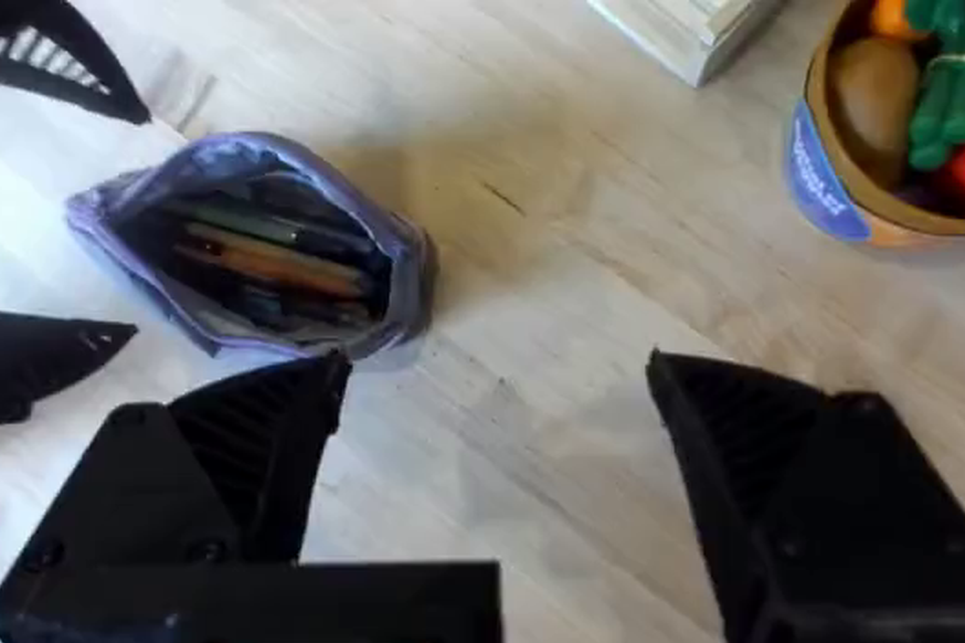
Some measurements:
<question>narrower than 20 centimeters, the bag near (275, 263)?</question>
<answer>yep</answer>
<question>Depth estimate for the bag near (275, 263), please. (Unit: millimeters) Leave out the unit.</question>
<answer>393</answer>
